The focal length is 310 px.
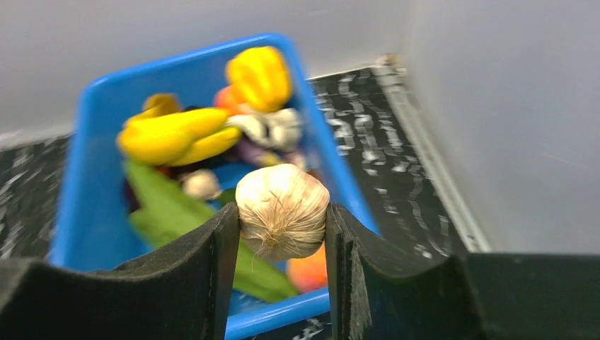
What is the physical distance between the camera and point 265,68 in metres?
0.424

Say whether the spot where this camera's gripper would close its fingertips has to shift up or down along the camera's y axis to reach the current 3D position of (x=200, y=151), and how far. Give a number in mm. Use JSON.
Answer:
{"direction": "up", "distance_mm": 44}

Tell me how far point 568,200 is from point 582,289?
338 millimetres

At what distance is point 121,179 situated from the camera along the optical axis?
420mm

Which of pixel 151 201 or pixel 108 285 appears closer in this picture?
pixel 108 285

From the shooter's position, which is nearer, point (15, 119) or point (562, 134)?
point (562, 134)

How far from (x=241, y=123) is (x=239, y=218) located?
0.998 ft

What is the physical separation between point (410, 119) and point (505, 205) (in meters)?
0.201

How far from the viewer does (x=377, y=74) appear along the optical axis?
1.886 ft

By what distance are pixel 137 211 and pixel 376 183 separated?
0.327 meters

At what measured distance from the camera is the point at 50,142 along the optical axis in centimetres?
55.8

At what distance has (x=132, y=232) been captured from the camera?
1.335 ft

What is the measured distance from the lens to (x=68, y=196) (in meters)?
0.333

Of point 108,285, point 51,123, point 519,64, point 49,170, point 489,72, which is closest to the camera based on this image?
point 108,285

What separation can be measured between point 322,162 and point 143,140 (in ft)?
0.735

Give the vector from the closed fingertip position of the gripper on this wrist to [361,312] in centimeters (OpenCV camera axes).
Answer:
(2.3, 1.7, -7.4)

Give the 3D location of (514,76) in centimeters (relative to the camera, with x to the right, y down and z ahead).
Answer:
(22.7, -10.3, 32.2)

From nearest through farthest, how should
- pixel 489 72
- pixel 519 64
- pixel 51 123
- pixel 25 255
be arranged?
pixel 519 64 → pixel 489 72 → pixel 25 255 → pixel 51 123

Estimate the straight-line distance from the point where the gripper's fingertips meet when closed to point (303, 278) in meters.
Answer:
0.194

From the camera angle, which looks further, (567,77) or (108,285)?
(567,77)

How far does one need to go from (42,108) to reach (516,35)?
718 mm

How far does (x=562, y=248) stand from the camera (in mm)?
302

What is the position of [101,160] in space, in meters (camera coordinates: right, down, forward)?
(-0.257, -0.016, 0.394)

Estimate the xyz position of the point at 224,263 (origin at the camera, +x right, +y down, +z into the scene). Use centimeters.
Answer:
(-2.7, 3.3, 11.0)

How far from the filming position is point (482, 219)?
0.404m

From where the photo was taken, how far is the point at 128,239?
0.392 m

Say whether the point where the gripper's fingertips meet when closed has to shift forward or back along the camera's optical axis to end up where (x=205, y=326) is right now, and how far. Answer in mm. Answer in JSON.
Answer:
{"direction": "back", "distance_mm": 62}
